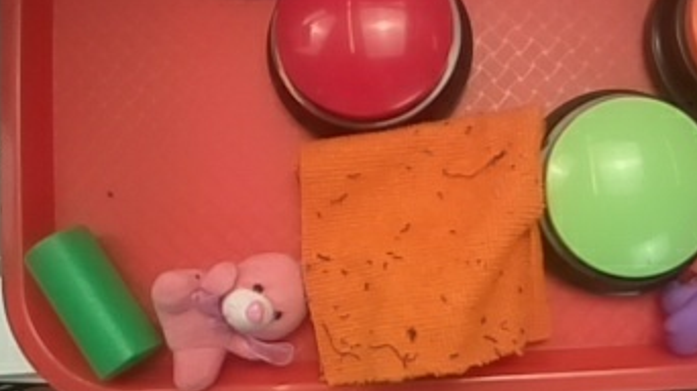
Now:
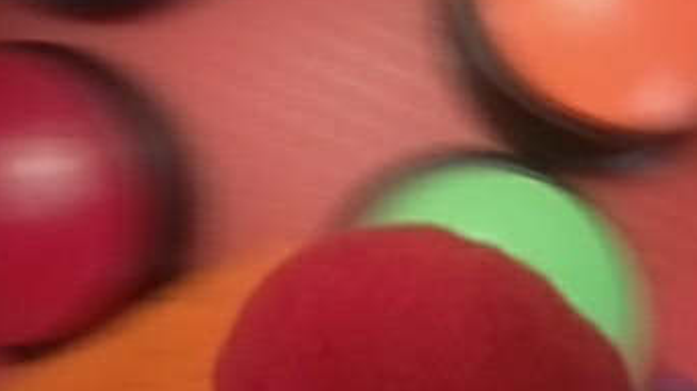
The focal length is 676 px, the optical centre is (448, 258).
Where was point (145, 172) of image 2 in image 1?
[463, 47]
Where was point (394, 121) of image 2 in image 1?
[605, 71]
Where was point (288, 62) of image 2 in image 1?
[551, 16]
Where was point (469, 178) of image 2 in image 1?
[652, 109]
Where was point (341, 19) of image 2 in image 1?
[591, 0]
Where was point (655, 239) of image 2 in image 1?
out of view
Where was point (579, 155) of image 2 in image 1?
out of view
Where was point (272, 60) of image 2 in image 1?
[542, 11]
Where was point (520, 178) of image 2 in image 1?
[682, 119]
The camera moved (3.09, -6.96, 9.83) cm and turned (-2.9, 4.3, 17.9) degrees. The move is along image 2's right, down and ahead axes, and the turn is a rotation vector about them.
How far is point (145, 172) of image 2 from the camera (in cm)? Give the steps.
Same point in image 1: (463, 47)
Lens distortion: small
With the camera's turn undone = (463, 47) rotated by (2.9, -4.3, -17.9) degrees = (340, 22)
Parallax in x = 340 − 145 = 195 px
Pixels from centre = 340 − 448 = -108 px
Depth = (focal length × move right − pixels from centre × move ahead) ÷ parallax = (676 × 3.09 − (-108) × 9.83) ÷ 195 = (2088.84 − (-1061.64)) ÷ 195 = 3150.48 ÷ 195 = 16.2 cm
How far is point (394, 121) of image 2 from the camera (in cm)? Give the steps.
Same point in image 1: (605, 71)
Lens distortion: small
With the camera's turn undone = (605, 71) rotated by (2.9, -4.3, -17.9) degrees = (485, 5)
Parallax in y = 5 − 121 = -116 px
Pixels from centre = 5 − 258 = -253 px
Depth = (focal length × move down − pixels from centre × move ahead) ÷ parallax = (676 × (-6.96) − (-253) × 9.83) ÷ (-116) = (-4704.96 − (-2486.99)) ÷ (-116) = -2217.97 ÷ (-116) = 19.1 cm
